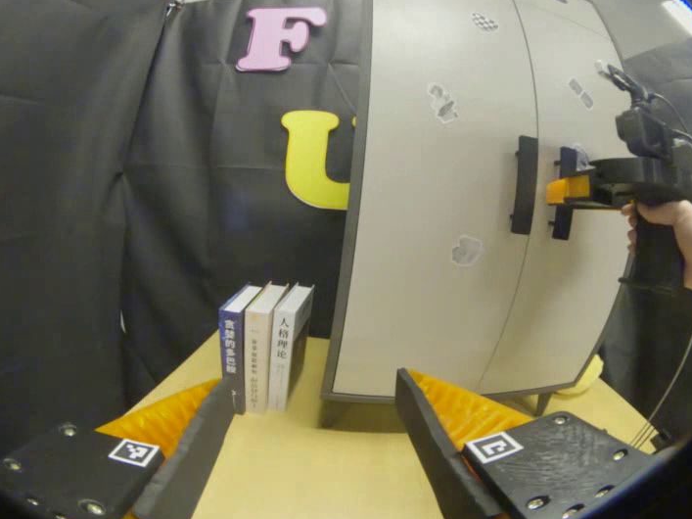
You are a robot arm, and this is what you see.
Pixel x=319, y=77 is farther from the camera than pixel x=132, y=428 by 71 centimetres.
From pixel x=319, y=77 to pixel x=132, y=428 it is 99 centimetres.
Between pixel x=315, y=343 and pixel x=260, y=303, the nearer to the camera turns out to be pixel x=260, y=303.
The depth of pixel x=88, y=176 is 59 centimetres.
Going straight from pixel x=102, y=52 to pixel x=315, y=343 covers 117 centimetres.
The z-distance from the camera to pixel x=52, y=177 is 47 centimetres.
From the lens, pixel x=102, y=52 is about 48 centimetres away.
